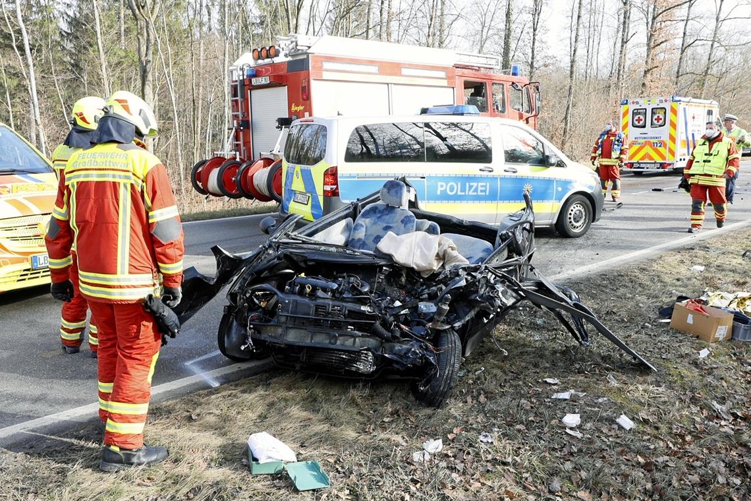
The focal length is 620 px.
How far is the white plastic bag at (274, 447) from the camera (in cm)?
323.0
